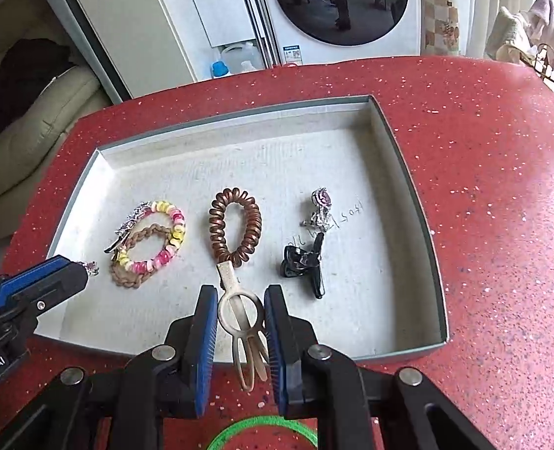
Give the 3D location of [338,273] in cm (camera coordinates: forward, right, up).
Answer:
(19.6, 4.1, -3.1)

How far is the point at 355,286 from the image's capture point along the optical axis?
18.8cm

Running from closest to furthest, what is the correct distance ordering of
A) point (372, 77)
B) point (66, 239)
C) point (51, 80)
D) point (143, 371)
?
point (143, 371), point (66, 239), point (372, 77), point (51, 80)

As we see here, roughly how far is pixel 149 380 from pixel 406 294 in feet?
0.53

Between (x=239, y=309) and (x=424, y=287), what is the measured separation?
11.3 centimetres

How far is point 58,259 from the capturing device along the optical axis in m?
0.15

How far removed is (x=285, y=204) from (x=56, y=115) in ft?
2.76

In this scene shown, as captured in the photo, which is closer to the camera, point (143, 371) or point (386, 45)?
point (143, 371)

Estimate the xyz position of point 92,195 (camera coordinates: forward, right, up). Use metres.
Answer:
(0.273, -0.191, 0.030)

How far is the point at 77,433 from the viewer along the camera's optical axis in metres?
0.04

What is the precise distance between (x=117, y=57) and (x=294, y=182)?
0.93 meters

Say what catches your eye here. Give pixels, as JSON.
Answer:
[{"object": "beige hair clip", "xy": [242, 322]}]

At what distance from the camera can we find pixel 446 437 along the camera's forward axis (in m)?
0.05

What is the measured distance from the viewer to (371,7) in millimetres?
872

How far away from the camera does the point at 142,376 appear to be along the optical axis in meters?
0.06

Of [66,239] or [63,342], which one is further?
[66,239]

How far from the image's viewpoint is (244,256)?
198mm

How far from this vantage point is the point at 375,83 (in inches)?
12.28
